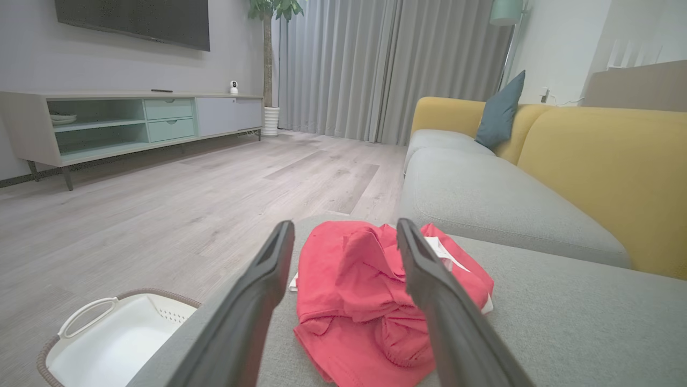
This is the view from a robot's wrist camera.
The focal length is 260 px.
Query: Is the distance from the camera to the surface at <293, 66> smaller than the distance from the camera to the surface at <504, 35>? (Y/N)
Result: N.
Query: Which of these is closer to the viewer: the surface at <133, 263> or the surface at <162, 204>?
Result: The surface at <133, 263>.
Query: how much deeper in the frame is the surface at <198, 160> than the surface at <622, 167>
Answer in metres.
Result: 1.37 meters.
Query: what is distance of the surface at <351, 90> to the camera
Answer in metres.
Result: 3.61 meters.
Query: Compute the norm of the vector from the surface at <133, 263> to the surface at <351, 90>. Answer in metres.
Result: 3.36 meters.
Query: What's the straight distance from the surface at <504, 35> over to the surface at <162, 204>? Answer in metres.
Result: 3.84 meters.
